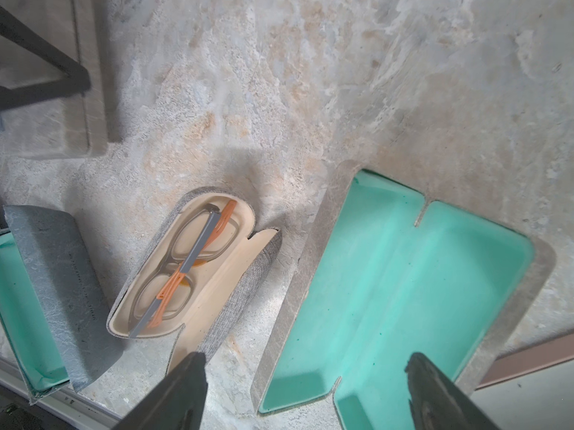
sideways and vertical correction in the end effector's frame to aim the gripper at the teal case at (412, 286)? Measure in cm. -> Right 7.0 centimetres; down 2.5 centimetres.
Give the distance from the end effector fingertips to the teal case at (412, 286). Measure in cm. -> About 10.0 centimetres.
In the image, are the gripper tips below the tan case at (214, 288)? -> Yes.
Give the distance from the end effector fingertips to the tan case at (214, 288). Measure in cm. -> About 15.2 centimetres.
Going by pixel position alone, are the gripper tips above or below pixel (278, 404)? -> Above.
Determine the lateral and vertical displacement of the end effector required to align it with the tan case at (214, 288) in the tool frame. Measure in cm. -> Left 8.2 centimetres; down 6.5 centimetres.
